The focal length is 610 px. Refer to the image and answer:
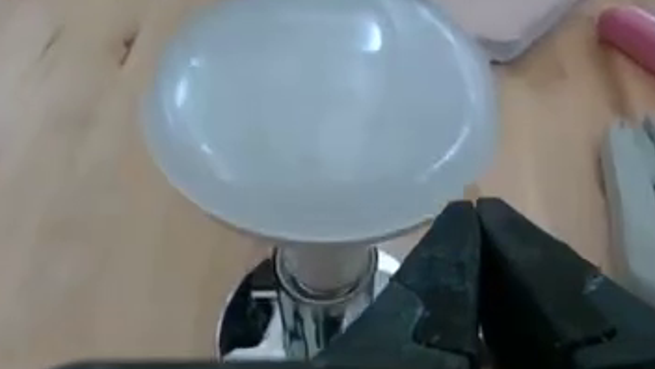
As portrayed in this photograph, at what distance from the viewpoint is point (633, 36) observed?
396mm

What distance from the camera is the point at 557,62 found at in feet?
1.331

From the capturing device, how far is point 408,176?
0.141m

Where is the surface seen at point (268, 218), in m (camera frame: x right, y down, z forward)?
(-0.012, 0.007, 0.139)

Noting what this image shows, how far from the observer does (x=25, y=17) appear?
1.428 feet

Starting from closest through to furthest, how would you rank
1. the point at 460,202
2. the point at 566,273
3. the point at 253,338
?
the point at 566,273
the point at 460,202
the point at 253,338

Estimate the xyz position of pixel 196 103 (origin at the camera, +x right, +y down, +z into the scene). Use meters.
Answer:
(-0.030, -0.019, 0.148)

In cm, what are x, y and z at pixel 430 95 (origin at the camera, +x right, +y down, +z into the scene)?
(2.6, -2.2, 14.8)

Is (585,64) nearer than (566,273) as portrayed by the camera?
No

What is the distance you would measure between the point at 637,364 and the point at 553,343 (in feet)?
0.052

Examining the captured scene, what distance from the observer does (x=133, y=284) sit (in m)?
0.312

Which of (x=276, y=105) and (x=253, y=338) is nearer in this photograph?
(x=276, y=105)

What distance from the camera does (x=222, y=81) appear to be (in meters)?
0.150

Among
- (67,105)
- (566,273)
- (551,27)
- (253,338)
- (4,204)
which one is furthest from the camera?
(551,27)

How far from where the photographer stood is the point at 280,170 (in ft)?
0.463

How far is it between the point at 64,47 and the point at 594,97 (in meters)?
0.353

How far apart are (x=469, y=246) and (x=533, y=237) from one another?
0.033 feet

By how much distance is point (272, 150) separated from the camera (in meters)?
0.143

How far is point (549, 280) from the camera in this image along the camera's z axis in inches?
2.80

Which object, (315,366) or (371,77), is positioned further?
(371,77)

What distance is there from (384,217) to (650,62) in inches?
13.54

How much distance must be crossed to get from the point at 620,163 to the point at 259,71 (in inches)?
9.75

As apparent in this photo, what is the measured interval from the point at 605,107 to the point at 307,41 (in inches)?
11.60
